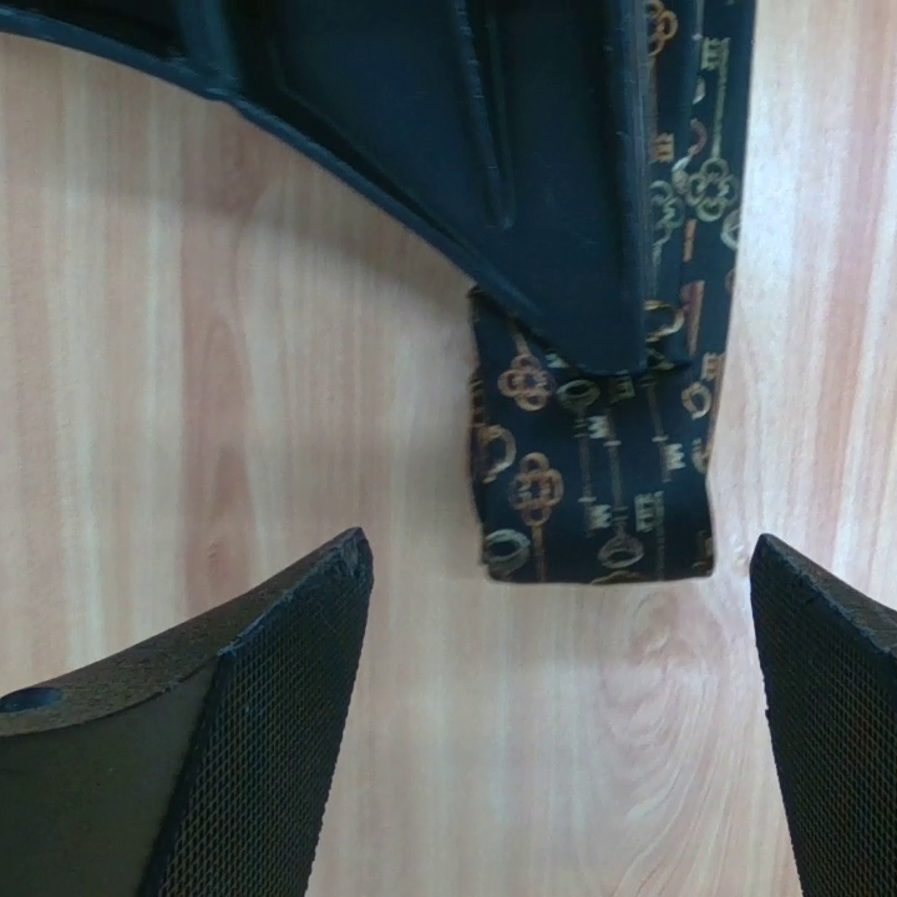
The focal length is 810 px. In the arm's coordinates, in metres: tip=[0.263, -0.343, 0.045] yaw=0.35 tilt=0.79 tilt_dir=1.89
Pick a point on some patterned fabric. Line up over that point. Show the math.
Patterned fabric: at (593, 444)
Spot straight below the gripper: (558, 553)
Error right in the image ≈ 0.007 m
Error up in the image ≈ 0.021 m
Image right, in the arm's axes = (cos(yaw), sin(yaw)) = (cos(0.35), sin(0.35)) = (0.939, 0.343)
Image up, in the arm's axes = (-sin(yaw), cos(yaw)) = (-0.343, 0.939)
Move = error right · image right + error up · image up = 0.007 · (0.939, 0.343) + 0.021 · (-0.343, 0.939) = (-0.001, 0.022) m
Target = tip + move = (0.263, -0.343) + (-0.001, 0.022) = (0.262, -0.321) m
Distance to move = √((-0.001)² + 0.022²) = 0.022 m
Already lined up (within 0.02 m)? 0.022 ≥ 0.02, so no
